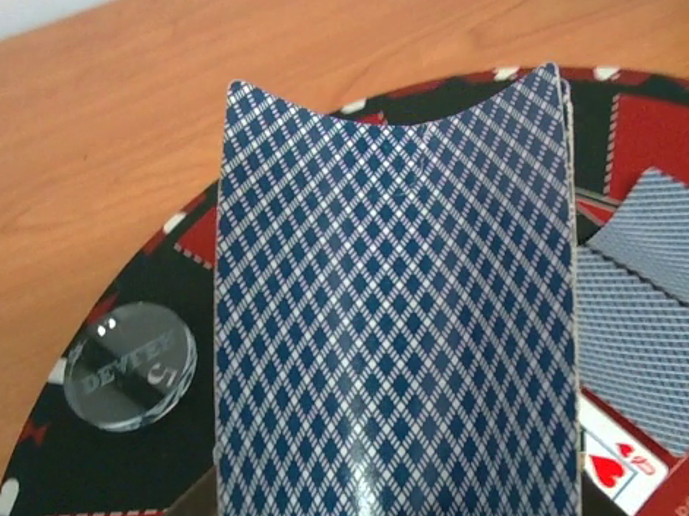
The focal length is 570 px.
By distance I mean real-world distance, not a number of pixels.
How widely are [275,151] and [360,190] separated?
0.014 meters

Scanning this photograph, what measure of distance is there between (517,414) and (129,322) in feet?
0.830

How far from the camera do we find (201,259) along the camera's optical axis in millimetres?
309

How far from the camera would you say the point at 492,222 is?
2.96 inches

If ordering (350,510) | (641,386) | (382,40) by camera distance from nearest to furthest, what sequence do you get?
(350,510), (641,386), (382,40)

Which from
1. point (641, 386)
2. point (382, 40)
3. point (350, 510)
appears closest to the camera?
point (350, 510)

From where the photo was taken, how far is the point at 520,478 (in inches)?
2.48

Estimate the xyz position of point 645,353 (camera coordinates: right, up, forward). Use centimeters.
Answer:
(13.1, -4.1, 23.9)

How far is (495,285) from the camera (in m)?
0.072

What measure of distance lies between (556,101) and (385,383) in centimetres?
4.4

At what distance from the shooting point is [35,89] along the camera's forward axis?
1.369 ft

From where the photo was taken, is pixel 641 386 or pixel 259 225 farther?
pixel 641 386

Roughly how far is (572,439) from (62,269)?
0.319m

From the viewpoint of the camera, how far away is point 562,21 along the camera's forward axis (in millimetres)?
368

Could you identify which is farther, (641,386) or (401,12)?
(401,12)

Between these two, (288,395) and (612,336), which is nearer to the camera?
(288,395)

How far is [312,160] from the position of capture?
8.4cm

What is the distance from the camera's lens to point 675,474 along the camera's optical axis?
0.699 feet

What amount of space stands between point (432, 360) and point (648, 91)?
31.9 centimetres

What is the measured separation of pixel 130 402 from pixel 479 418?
230mm

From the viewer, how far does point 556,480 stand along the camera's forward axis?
0.198 feet

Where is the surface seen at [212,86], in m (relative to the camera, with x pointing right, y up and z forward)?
(-0.087, 0.114, 0.388)

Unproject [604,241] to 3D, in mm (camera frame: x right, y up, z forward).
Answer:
(127, 8, 271)
